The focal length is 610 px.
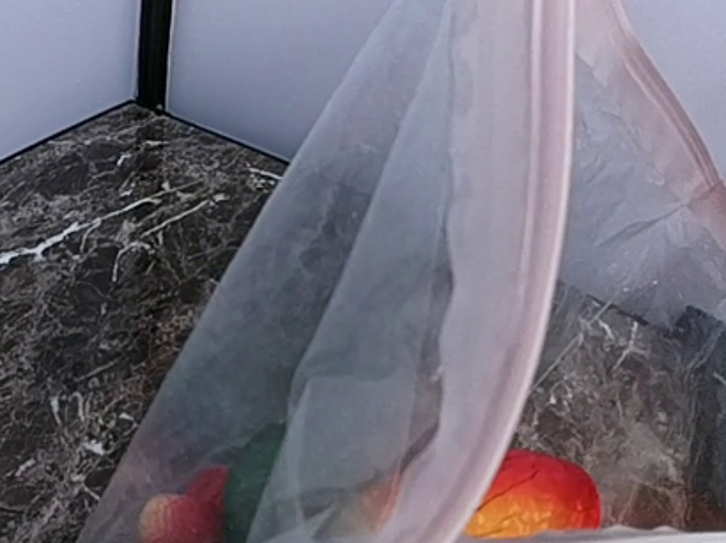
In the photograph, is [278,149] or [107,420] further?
[278,149]

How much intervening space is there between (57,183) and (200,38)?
28.3cm

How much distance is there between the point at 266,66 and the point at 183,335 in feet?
1.282

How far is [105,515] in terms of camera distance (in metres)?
0.303

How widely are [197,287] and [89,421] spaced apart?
0.153m

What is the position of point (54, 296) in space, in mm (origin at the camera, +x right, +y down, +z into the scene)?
(-237, 20, 426)

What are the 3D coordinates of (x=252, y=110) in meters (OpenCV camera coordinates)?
(-0.135, -0.201, 0.729)

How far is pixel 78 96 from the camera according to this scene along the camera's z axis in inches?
25.55

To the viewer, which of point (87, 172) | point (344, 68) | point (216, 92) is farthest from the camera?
point (216, 92)

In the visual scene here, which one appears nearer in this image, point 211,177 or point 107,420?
point 107,420

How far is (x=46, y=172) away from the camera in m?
0.551

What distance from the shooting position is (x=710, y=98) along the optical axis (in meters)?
0.506

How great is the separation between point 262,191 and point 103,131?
0.212 m

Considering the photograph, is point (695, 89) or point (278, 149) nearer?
point (695, 89)

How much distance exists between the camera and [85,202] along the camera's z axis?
526 mm

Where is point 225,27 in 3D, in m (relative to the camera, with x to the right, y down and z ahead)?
(-0.161, -0.297, 0.682)

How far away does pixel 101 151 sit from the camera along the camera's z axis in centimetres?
60.2

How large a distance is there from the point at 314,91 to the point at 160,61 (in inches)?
8.89

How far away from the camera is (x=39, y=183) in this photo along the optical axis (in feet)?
1.757

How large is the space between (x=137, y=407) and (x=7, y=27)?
426 millimetres

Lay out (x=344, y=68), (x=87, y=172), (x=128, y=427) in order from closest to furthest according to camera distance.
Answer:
(x=128, y=427), (x=87, y=172), (x=344, y=68)

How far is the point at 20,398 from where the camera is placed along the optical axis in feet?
1.146

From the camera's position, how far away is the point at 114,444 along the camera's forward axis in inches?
13.55
